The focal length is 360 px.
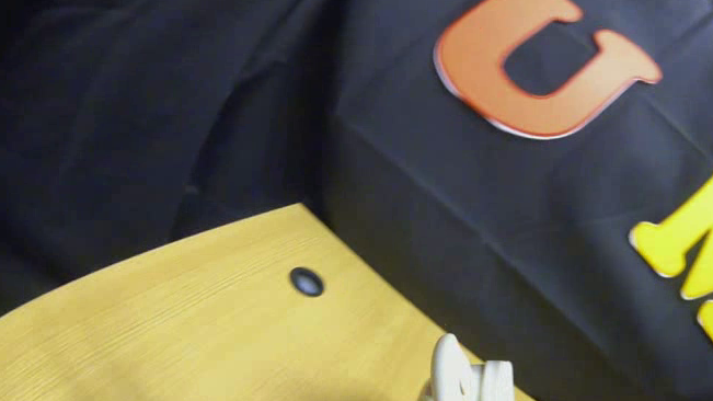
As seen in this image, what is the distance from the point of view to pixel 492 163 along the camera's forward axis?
44.8cm

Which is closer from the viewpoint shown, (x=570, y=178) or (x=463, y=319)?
(x=570, y=178)

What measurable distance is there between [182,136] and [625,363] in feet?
2.867

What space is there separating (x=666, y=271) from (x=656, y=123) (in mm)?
250

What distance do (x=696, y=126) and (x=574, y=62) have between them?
208mm

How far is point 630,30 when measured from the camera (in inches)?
13.38

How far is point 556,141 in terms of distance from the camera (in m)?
0.406

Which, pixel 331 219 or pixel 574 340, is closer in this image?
pixel 574 340

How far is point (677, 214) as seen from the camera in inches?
12.95

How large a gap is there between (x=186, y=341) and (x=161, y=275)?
89mm

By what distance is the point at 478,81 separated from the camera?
44.4 centimetres

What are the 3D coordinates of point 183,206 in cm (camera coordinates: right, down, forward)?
(-36.7, -0.6, 66.8)

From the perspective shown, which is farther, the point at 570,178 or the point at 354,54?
the point at 354,54

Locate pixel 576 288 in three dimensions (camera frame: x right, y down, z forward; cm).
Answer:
(31.1, 13.6, 40.6)

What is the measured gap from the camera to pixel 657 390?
1.107 feet

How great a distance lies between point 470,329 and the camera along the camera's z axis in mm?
494

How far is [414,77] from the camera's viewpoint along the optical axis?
1.580 ft
